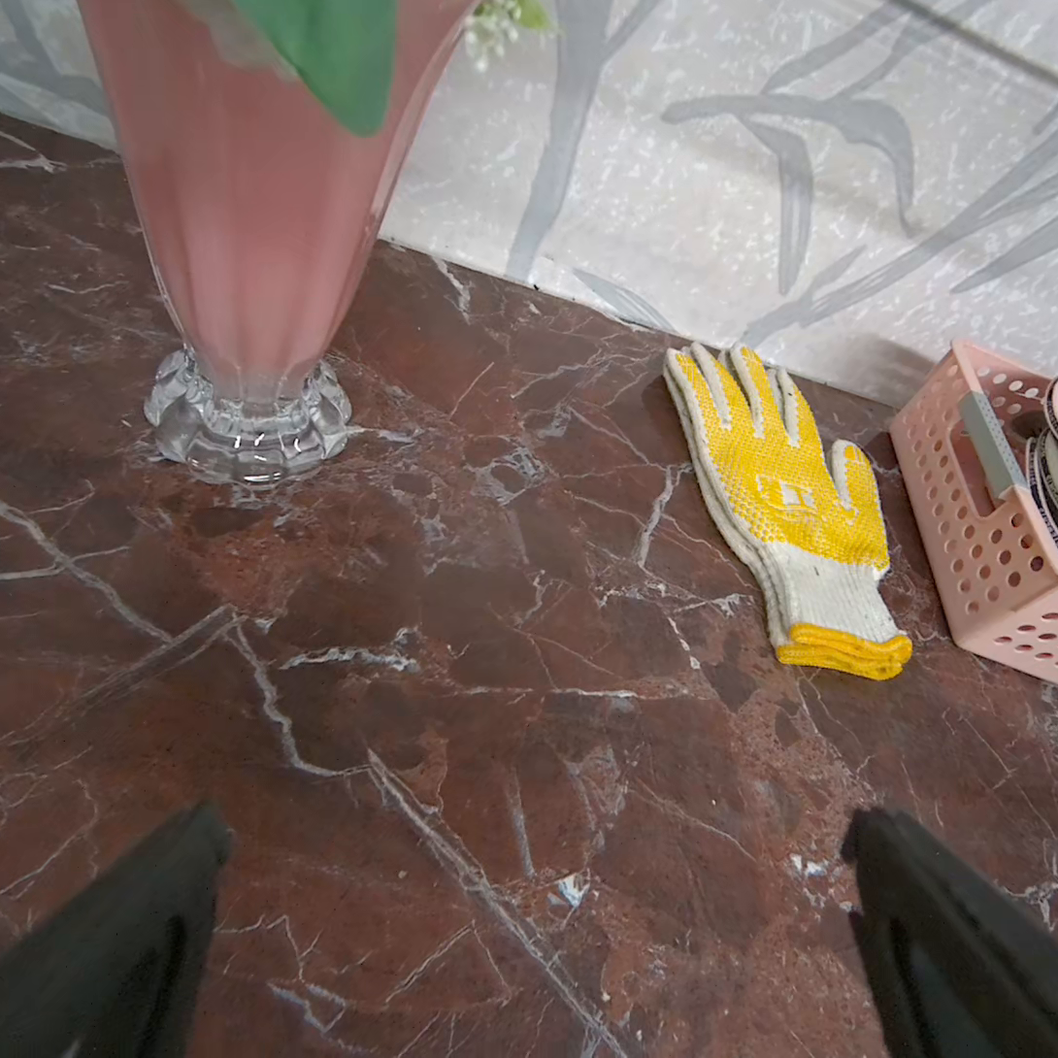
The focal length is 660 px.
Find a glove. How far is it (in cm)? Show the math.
Position in the image: (799, 517)
Edges: (745, 348), (845, 671)
Apparent size = √((845 − 745)² + (671 − 348)²) = 338 px
True size ≈ 22.7 cm
Distance from the camera = focal length × true size ÷ apparent size = 660 × 22.7 ÷ 338 = 44.3 cm
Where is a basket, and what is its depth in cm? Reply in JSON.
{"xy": [1032, 618], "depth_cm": 36.7}
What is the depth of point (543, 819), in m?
0.261
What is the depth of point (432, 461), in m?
0.349
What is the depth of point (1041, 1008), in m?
0.061
